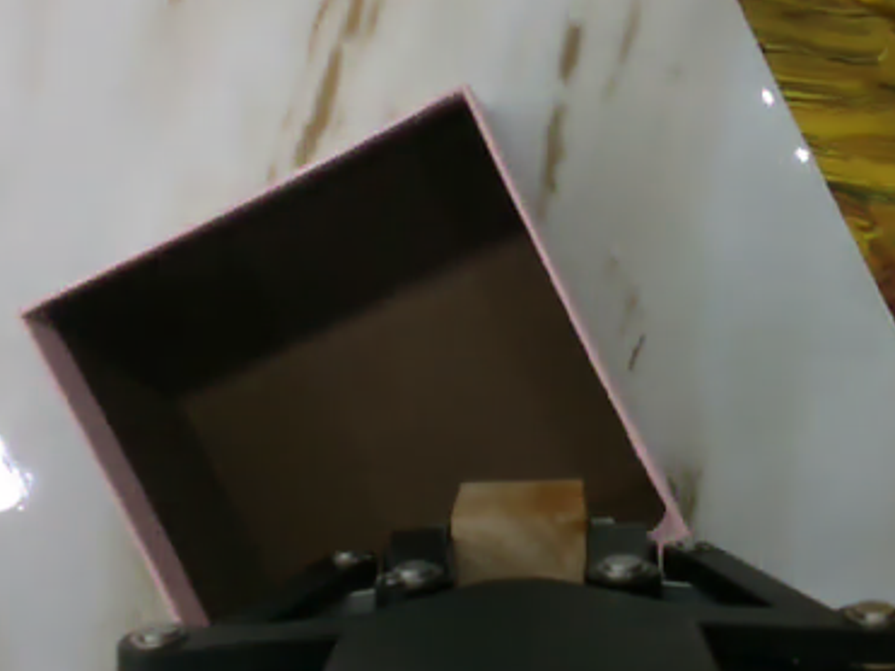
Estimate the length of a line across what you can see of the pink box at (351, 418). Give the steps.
Real span ≈ 15.4 cm
Endpoints: (135, 527), (571, 309)
Span in the image = √((571 − 135)² + (527 − 309)²) = 487 px
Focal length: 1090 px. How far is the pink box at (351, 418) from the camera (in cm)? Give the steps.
Distance from the camera = focal length × real span / span in the image = 1090 × 15.4 / 487 = 34.5 cm
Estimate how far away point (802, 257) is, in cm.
37.9
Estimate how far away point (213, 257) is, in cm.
37.8
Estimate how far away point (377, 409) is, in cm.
38.2
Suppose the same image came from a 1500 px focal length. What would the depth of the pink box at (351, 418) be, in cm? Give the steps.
Distance from the camera = focal length × real span / span in the image = 1500 × 15.4 / 487 = 47.4 cm
